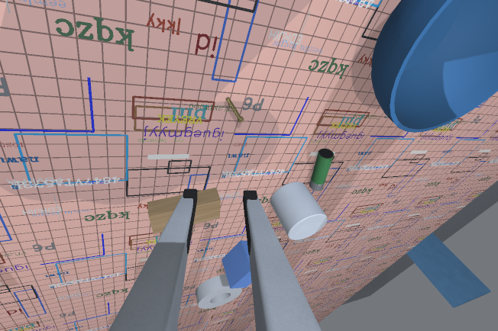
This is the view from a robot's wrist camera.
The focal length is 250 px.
**how much the gripper must go left-right, up-down and front-back for touching the bolt near (234, 110)?**
0.010 meters right; 0.035 meters up; 0.054 meters forward.

**is the block near (168, 205) more right than the gripper fingers
Answer yes or no.**
No.

**Sideways move to line up with the roll of tape near (215, 289), please.**
0.012 meters left.

**Along the direction of approach, how far does the roll of tape near (215, 289) lie ahead of the tips?**
0.118 meters.

**Looking at this frame, how far are the fingertips from the cylinder near (298, 210)?**
0.127 meters.

**Looking at the image, is the bowl near (459, 41) situated on the gripper's left or right?**
Right.

**Quick one: lateral offset from the jaws to the battery near (321, 168)?**
0.097 meters right.

